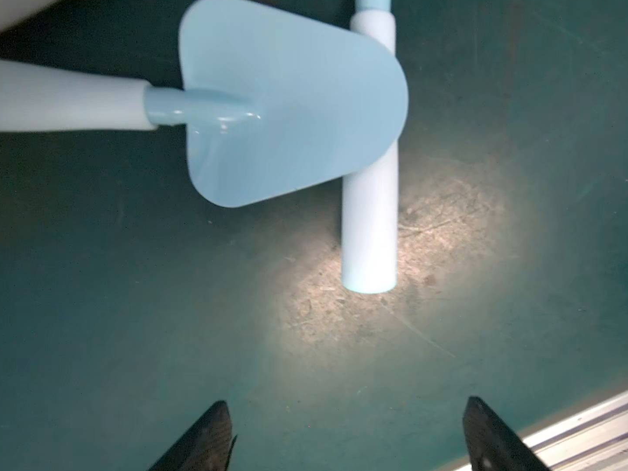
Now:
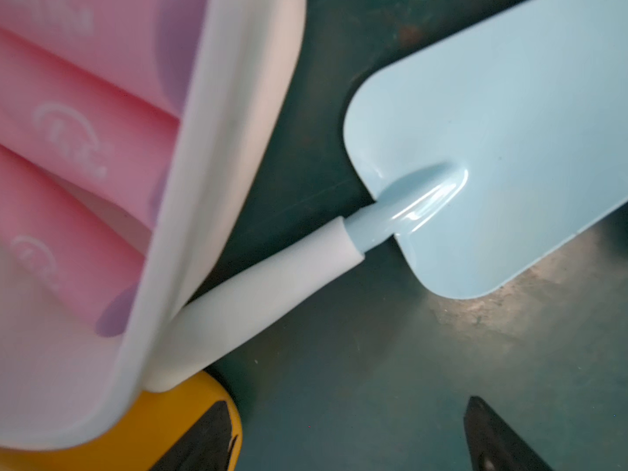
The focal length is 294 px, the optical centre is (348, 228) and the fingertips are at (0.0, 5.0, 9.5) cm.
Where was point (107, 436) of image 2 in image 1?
out of view
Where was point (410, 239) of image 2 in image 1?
[197, 136]
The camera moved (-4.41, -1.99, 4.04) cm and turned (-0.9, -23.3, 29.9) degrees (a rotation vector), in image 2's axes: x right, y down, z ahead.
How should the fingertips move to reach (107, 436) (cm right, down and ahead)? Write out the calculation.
In image 1: out of view, so can't triangulate
Estimated depth ≈ 10.1 cm
Right of the camera ≈ -8.3 cm
Down from the camera ≈ 6.7 cm
Offset = (right, down, depth) − fingertips = (-8.3, 6.7, 10.1) − (0.0, 5.0, 9.5) = (-8.3, 1.7, 0.6) cm
Between the fingers? no
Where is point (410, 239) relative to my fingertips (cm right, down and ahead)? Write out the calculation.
In image 1: (197, 136)
Lens distortion: small
With the camera's turn undone = (197, 136) rotated by (0.9, 23.3, -29.9) degrees = (301, 192)
Shift in x = 301 − 410 = -109 px
Pixels from centre = 301 − 348 = -47 px
Depth = (focal length × move right − pixels from centre × move ahead) ÷ shift = (294 × (-4.41) − (-47) × 4.04) ÷ (-109) = (-1296.54 − (-189.88)) ÷ (-109) = -1106.66 ÷ (-109) = 10.2 cm
Right of the camera = (x − centre x) × depth ÷ focal length = (410 − 348) × 10.2 ÷ 294 = 2.2 cm
Down from the camera = (y − centre y) × depth ÷ focal length = (239 − 228) × 10.2 ÷ 294 = 0.4 cm
Offset = (right, down, depth) − fingertips = (2.2, 0.4, 10.2) − (0.0, 5.0, 9.5) = (2.2, -4.6, 0.7) cm
Between the fingers? no
